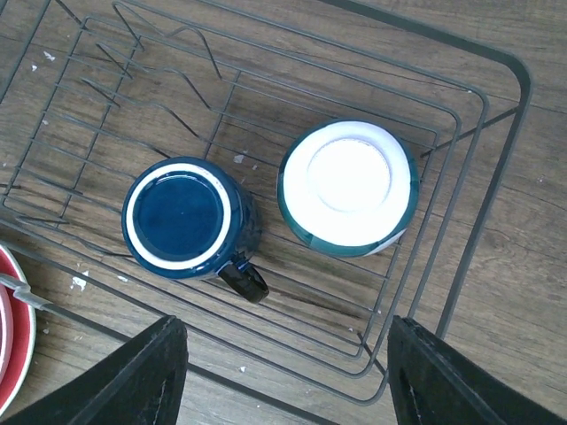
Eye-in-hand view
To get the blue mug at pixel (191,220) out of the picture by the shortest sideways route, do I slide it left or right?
Left
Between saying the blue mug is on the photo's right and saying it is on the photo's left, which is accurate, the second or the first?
The second
